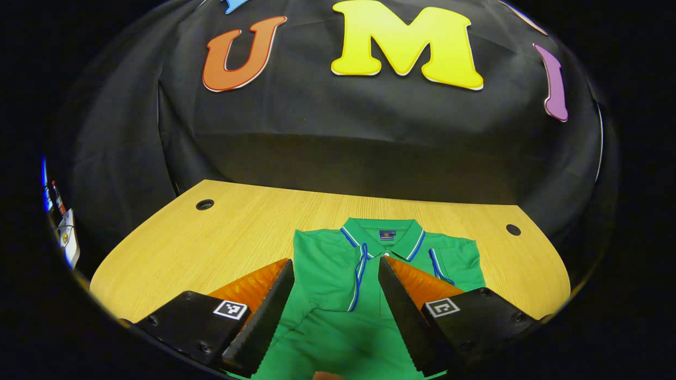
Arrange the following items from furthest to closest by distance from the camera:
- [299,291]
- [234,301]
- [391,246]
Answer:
[391,246], [299,291], [234,301]

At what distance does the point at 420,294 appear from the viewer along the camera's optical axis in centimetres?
7.7

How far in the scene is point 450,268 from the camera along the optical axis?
249 mm

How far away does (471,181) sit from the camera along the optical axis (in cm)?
38.9

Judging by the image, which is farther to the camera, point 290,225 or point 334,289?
point 290,225

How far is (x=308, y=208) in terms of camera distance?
1.432ft

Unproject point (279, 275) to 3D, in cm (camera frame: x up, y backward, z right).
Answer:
(-6.8, -10.5, -4.1)

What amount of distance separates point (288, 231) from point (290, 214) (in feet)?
0.217

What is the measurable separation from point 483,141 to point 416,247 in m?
0.349

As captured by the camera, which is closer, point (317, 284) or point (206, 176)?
point (317, 284)

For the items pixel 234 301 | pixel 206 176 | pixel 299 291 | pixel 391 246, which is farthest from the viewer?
pixel 206 176

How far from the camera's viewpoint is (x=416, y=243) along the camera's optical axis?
1.032ft

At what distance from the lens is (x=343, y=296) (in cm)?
22.0

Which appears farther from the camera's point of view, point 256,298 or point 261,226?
point 261,226

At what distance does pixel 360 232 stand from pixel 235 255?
10.34 inches

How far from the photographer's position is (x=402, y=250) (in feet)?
0.980

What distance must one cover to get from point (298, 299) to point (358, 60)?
20.17 inches

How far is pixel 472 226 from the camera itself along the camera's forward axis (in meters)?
0.357

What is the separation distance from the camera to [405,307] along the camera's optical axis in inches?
3.04

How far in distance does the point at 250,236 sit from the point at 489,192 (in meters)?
0.660

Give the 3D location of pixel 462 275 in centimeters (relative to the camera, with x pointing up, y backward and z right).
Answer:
(-17.9, -22.6, 23.2)

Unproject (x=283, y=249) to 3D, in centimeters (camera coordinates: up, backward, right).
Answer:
(-13.0, -31.1, -10.5)
